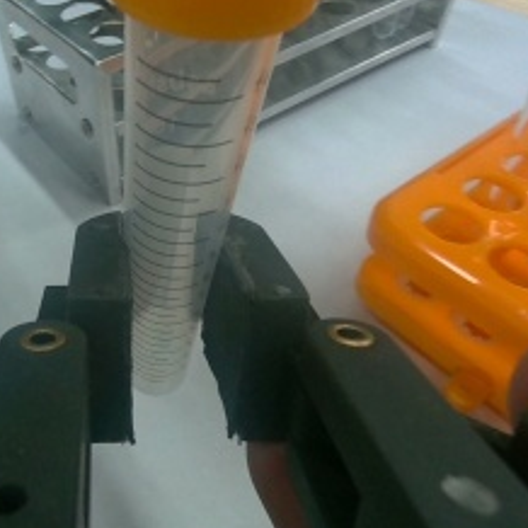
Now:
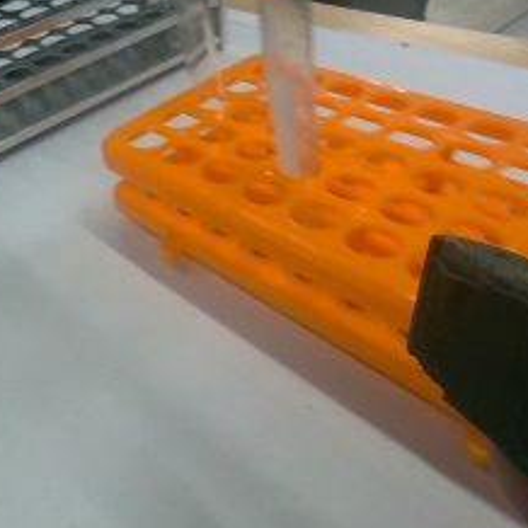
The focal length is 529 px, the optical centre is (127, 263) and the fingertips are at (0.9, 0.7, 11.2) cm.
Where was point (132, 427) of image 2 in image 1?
out of view
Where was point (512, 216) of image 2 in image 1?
out of view
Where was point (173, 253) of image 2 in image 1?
[469, 400]
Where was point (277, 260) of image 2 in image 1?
out of view
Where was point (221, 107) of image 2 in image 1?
out of view
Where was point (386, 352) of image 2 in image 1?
out of view
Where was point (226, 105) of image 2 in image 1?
out of view
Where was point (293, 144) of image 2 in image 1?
out of view
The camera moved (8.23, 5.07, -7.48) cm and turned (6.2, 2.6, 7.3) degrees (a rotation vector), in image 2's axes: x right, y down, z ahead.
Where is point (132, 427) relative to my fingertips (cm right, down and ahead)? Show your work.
In image 1: out of view, so can't triangulate
Depth ≈ 19.2 cm
Right of the camera = (x - centre x) * depth / focal length = (132 - 127) * 19.2 / 529 = 0.2 cm
Down from the camera = (y - centre y) * depth / focal length = (427 - 263) * 19.2 / 529 = 6.0 cm
Offset = (right, down, depth) - fingertips = (0.2, 6.0, 19.2) - (0.9, 0.7, 11.2) = (-0.7, 5.3, 8.0) cm
If I closed now, would that point be between the fingertips? no
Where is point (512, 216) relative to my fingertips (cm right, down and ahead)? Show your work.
In image 1: out of view, so can't triangulate
Depth ≈ 18.0 cm
Right of the camera ≈ 13.3 cm
Down from the camera ≈ -1.6 cm
Offset = (right, down, depth) - fingertips = (13.3, -1.6, 18.0) - (0.9, 0.7, 11.2) = (12.4, -2.3, 6.8) cm
If I closed now, would that point be between the fingertips? no
